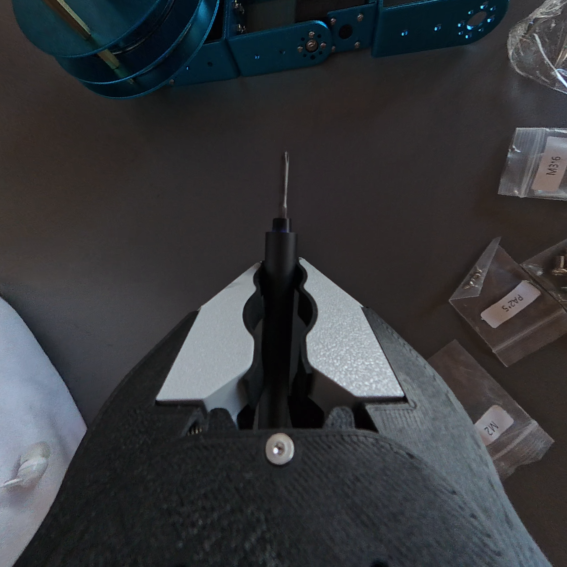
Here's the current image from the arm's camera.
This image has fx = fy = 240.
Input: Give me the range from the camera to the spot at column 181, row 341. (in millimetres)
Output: 81
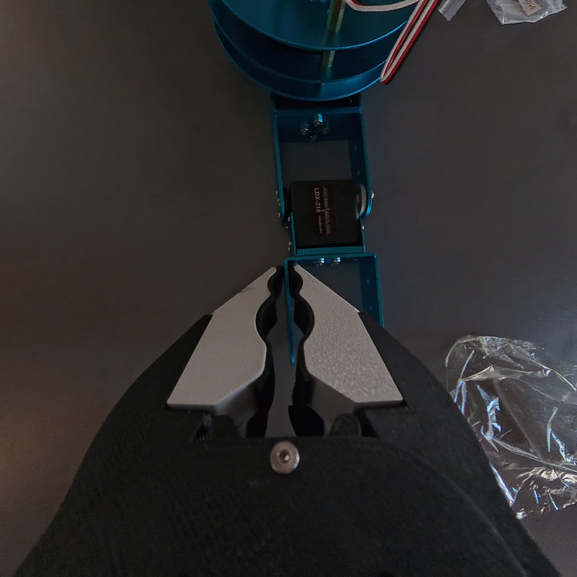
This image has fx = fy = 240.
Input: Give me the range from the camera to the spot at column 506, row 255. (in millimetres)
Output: 175
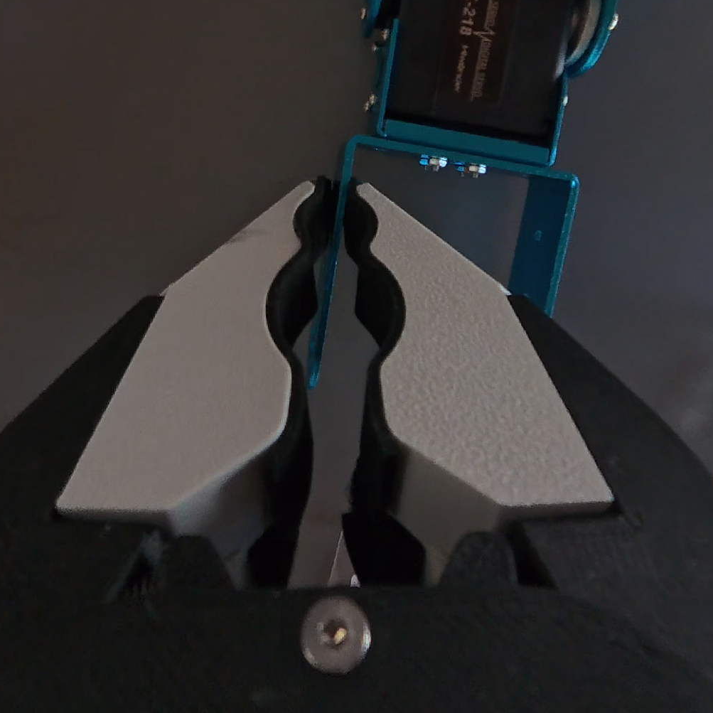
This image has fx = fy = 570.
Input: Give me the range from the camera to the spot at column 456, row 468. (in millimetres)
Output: 73
